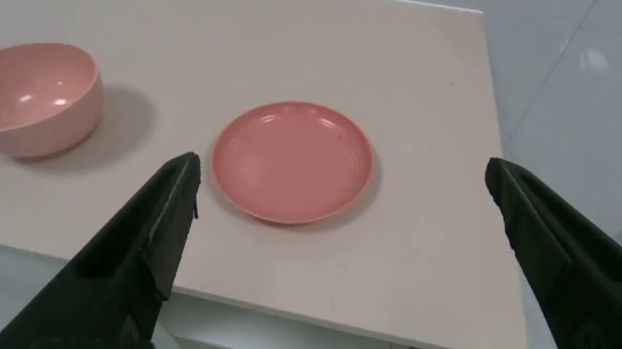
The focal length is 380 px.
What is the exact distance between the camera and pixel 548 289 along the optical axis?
9.1 centimetres

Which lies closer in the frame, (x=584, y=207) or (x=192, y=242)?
(x=192, y=242)

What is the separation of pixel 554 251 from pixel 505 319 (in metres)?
0.30

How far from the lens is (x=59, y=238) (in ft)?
1.20

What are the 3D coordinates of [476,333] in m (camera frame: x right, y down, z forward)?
(0.148, 0.143, 0.333)

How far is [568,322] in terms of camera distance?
0.09 meters

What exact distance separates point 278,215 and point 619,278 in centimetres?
33.8

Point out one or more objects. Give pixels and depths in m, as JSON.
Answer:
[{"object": "plate", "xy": [291, 161], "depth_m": 0.455}]

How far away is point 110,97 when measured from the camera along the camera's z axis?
511 millimetres

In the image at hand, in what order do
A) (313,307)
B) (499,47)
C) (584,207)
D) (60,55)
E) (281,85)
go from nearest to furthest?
1. (313,307)
2. (60,55)
3. (281,85)
4. (499,47)
5. (584,207)

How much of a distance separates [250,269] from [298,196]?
0.334ft

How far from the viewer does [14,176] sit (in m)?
0.41

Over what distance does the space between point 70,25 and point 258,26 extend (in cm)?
31.2

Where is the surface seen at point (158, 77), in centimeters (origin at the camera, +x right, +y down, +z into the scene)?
(-22.2, -14.1, 54.9)

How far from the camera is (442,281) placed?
0.36 m

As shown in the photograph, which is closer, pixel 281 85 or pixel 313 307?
pixel 313 307

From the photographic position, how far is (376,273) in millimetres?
364

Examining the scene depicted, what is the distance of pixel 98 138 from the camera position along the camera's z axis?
45.9 centimetres
